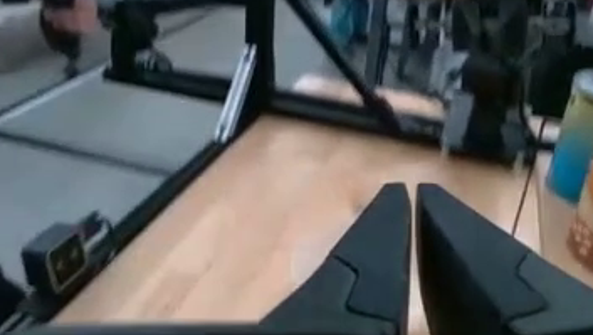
If I'm looking through this camera, how far away is the point at [278, 145]? Report lengths in centimetres.
Answer:
The range from the camera to the point at [278, 145] is 80.1 cm.
If I'm looking through this camera, how far away is the point at [199, 31]? Report lengths in centimetres.
Answer:
The range from the camera to the point at [199, 31] is 314.7 cm.
If I'm looking through this camera, how far away is the point at [84, 223]? Report lengths in centimetres.
Answer:
The range from the camera to the point at [84, 223] is 55.9 cm.
If I'm looking through this camera, how far away is the point at [74, 79]? Report lengths in centimetres.
Answer:
The range from the camera to the point at [74, 79] is 304.2 cm.
If I'm looking through this camera, how far away is the point at [76, 96]? Report lengths in centimetres.
Answer:
The range from the camera to the point at [76, 96] is 285.3 cm.
